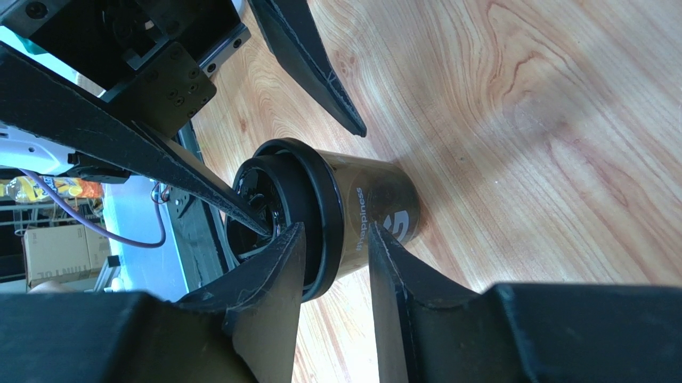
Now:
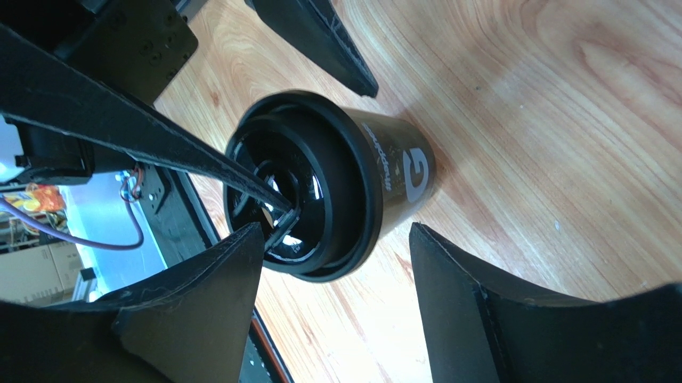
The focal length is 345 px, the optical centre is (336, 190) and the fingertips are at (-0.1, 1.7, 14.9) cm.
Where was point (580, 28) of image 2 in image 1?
[549, 123]
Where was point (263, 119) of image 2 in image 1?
[260, 160]
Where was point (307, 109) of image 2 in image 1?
[294, 156]
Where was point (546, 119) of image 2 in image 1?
[515, 197]
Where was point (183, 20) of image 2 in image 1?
[207, 72]
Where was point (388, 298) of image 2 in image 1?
[368, 333]
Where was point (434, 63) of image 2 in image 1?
[428, 130]
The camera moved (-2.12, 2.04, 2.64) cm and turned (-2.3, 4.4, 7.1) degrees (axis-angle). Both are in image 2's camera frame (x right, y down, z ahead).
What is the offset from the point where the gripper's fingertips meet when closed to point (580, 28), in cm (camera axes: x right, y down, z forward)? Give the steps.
Match in image 1: (549, 123)
Lens distortion: small
With the camera's turn undone = (549, 123) rotated by (2.3, -4.4, -7.1) degrees = (506, 88)
Parallax in x = 506 − 580 = -74 px
Pixels from centre = 506 − 336 = 170 px
Depth = (focal length × move right − pixels from centre × move ahead) ÷ parallax = (345 × (-2.12) − 170 × 2.64) ÷ (-74) = (-731.4 − 448.8) ÷ (-74) = -1180.2 ÷ (-74) = 15.9 cm
Right of the camera ≈ 11.4 cm
Down from the camera ≈ -7.6 cm
Offset = (right, down, depth) − fingertips = (11.4, -7.6, 15.9) − (-0.1, 1.7, 14.9) = (11.5, -9.3, 1.0) cm
Is that point where the fingertips would close? no
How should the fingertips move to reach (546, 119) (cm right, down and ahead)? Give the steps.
Match in image 1: (515, 197)
Lens distortion: small
With the camera's turn undone = (515, 197) rotated by (2.3, -4.4, -7.1) degrees = (482, 163)
Parallax in x = 482 − 546 = -64 px
Pixels from centre = 482 − 336 = 146 px
Depth = (focal length × move right − pixels from centre × move ahead) ÷ parallax = (345 × (-2.12) − 146 × 2.64) ÷ (-64) = (-731.4 − 385.44) ÷ (-64) = -1116.84 ÷ (-64) = 17.5 cm
Right of the camera = (x − centre x) × depth ÷ focal length = (546 − 336) × 17.5 ÷ 345 = 10.7 cm
Down from the camera = (y − centre y) × depth ÷ focal length = (119 − 190) × 17.5 ÷ 345 = -3.6 cm
Offset = (right, down, depth) − fingertips = (10.7, -3.6, 17.5) − (-0.1, 1.7, 14.9) = (10.8, -5.3, 2.6) cm
Is that point where the fingertips would close? no
